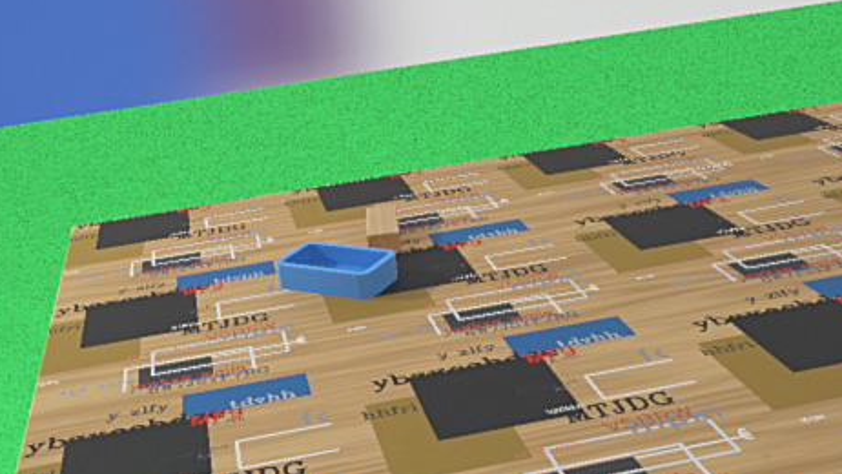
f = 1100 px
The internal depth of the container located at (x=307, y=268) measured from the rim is 0.014 m.
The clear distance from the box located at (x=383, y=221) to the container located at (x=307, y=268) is 0.025 m.
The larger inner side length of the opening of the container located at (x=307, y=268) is 0.068 m.
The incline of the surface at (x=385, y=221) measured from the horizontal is 0 deg.
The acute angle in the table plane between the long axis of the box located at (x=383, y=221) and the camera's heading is 1 deg.
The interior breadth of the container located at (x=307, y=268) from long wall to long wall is 0.036 m.
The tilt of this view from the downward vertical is 70 deg.
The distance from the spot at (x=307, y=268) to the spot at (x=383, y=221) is 0.100 m.
